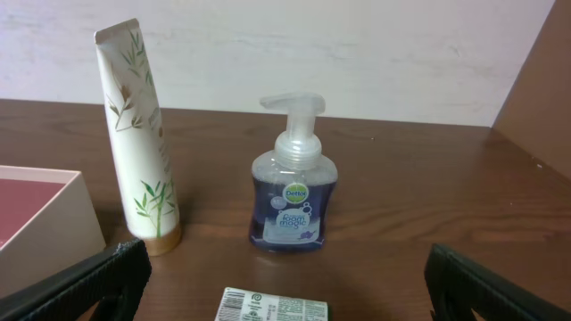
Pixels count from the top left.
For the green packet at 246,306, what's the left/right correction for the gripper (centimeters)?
2.9cm left to line up with the green packet at 246,306.
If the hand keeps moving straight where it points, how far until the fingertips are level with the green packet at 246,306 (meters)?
Roughly 0.085m ahead of the tips.
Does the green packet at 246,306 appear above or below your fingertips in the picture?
The green packet at 246,306 appears below the fingertips in the picture.
